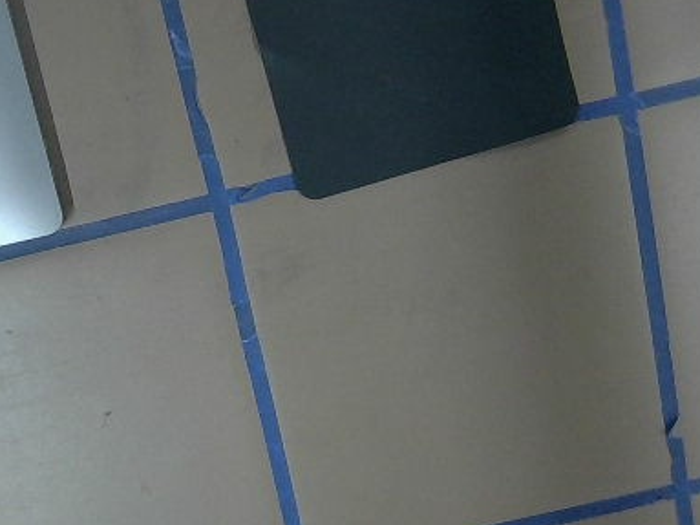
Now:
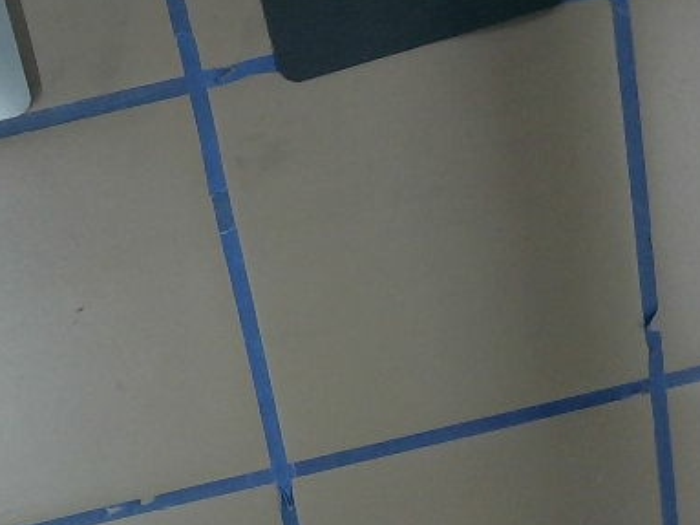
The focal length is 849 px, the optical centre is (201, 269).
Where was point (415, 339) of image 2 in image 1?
[435, 444]
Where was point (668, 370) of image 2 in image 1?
[692, 476]
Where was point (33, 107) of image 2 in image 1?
[65, 224]
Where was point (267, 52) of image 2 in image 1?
[287, 171]
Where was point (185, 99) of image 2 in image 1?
[209, 216]
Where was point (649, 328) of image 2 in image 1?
[671, 435]
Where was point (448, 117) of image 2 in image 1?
[463, 232]
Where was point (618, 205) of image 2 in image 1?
[635, 315]
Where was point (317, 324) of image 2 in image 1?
[337, 429]
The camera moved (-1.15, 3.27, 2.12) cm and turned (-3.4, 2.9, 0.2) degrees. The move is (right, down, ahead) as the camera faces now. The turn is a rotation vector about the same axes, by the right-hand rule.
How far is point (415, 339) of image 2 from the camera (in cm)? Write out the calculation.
Match in image 1: (435, 444)
Lens distortion: small
With the camera's turn undone = (435, 444) rotated by (3.4, -2.9, -0.2) degrees = (388, 389)
Parallax in y = 389 - 339 = 50 px
Pixels from centre = 389 - 269 = 120 px
Depth = (focal length * move down - pixels from centre * move ahead) / parallax = (849 * 3.27 - 120 * 2.12) / 50 = (2776.23 - 254.4) / 50 = 2521.83 / 50 = 50.4 cm
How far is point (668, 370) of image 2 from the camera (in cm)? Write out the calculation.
Match in image 1: (692, 476)
Lens distortion: small
With the camera's turn undone = (692, 476) rotated by (3.4, -2.9, -0.2) degrees = (631, 417)
Parallax in y = 417 - 370 = 47 px
Pixels from centre = 417 - 269 = 148 px
Depth = (focal length * move down - pixels from centre * move ahead) / parallax = (849 * 3.27 - 148 * 2.12) / 47 = (2776.23 - 313.76) / 47 = 2462.47 / 47 = 52.4 cm
